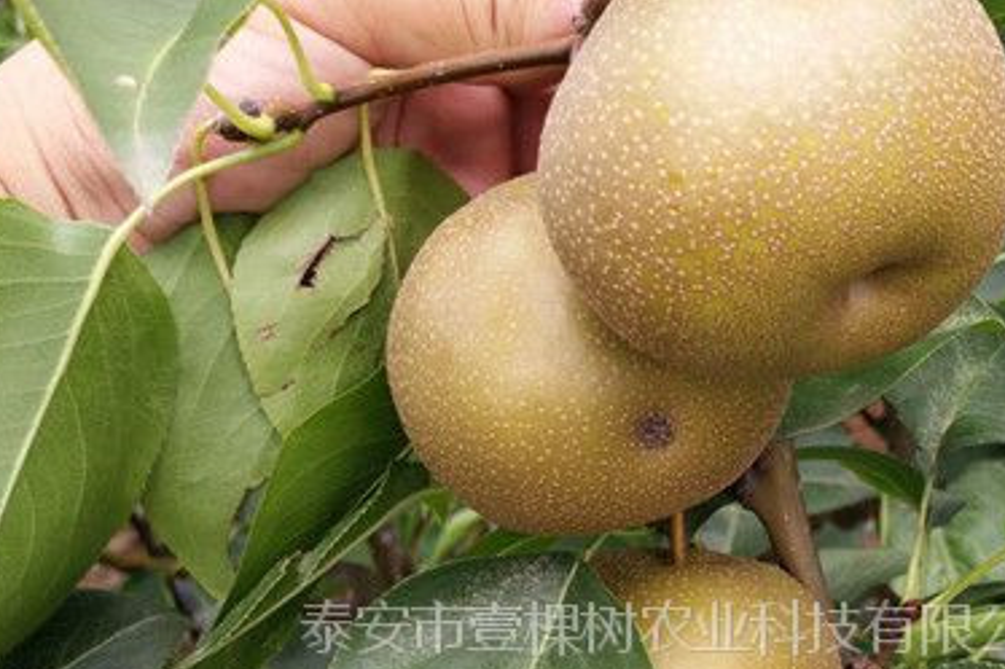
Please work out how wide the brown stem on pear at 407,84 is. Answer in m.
0.005 m
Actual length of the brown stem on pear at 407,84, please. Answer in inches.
2.8 in
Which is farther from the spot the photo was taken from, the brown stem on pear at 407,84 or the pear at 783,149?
the brown stem on pear
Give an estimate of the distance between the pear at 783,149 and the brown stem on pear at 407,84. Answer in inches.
3.8 in
